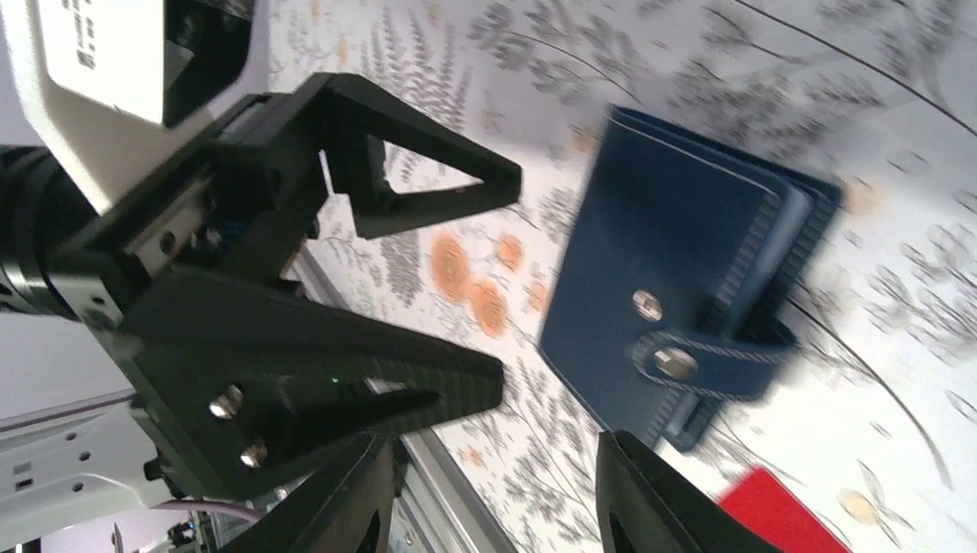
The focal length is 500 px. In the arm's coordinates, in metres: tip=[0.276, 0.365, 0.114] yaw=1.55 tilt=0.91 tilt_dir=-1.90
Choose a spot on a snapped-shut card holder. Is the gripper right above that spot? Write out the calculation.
Snapped-shut card holder: pixel (666, 342)
Going straight down, the gripper lands at: (701, 367)
Error right in the image: about -0.007 m
Error up in the image: about 0.007 m
Image right, in the arm's axes = (cos(yaw), sin(yaw)) = (cos(1.55), sin(1.55)) = (0.021, 1.000)
Image up, in the arm's axes = (-sin(yaw), cos(yaw)) = (-1.000, 0.021)
Move = error right * image right + error up * image up = -0.007 * (0.021, 1.000) + 0.007 * (-1.000, 0.021) = (-0.007, -0.007) m
Goal = tip + move = (0.276, 0.365) + (-0.007, -0.007) = (0.269, 0.358) m
Distance to move = sqrt((-0.007)^2 + (-0.007)^2) = 0.010 m
Lined up (within 0.02 m)? 0.010 < 0.02, so yes
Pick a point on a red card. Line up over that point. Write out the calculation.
Red card: pixel (758, 501)
Going straight down, the gripper lands at: (701, 367)
Error right in the image: about 0.005 m
Error up in the image: about -0.055 m
Image right, in the arm's axes = (cos(yaw), sin(yaw)) = (cos(1.55), sin(1.55)) = (0.021, 1.000)
Image up, in the arm's axes = (-sin(yaw), cos(yaw)) = (-1.000, 0.021)
Move = error right * image right + error up * image up = 0.005 * (0.021, 1.000) + (-0.055) * (-1.000, 0.021) = (0.055, 0.004) m
Goal = tip + move = (0.276, 0.365) + (0.055, 0.004) = (0.331, 0.369) m
Distance to move = sqrt(0.055^2 + 0.004^2) = 0.055 m
Lined up before moving (within 0.02 m)? 0.055 >= 0.02, so no
